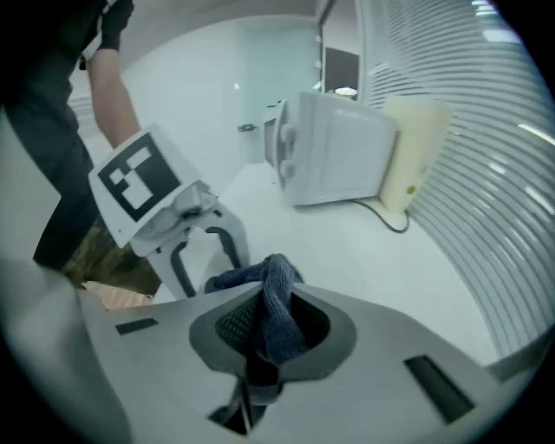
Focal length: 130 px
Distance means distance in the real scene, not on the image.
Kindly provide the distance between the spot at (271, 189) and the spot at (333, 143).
My estimate is 22.6 cm.
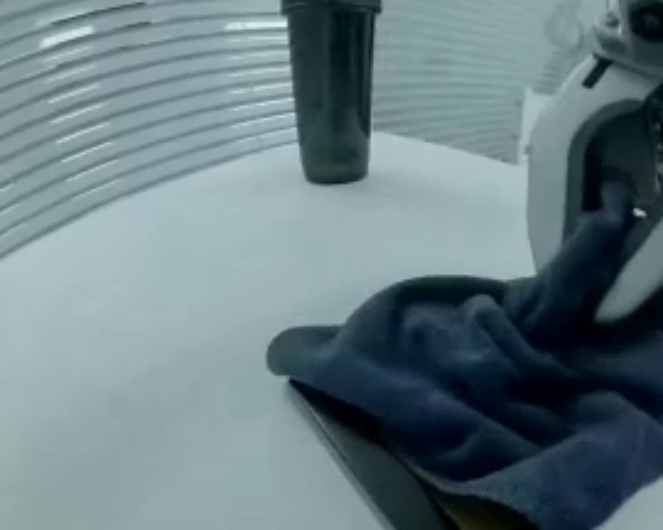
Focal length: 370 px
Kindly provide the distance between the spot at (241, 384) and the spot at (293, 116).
My estimate is 47.9 cm.
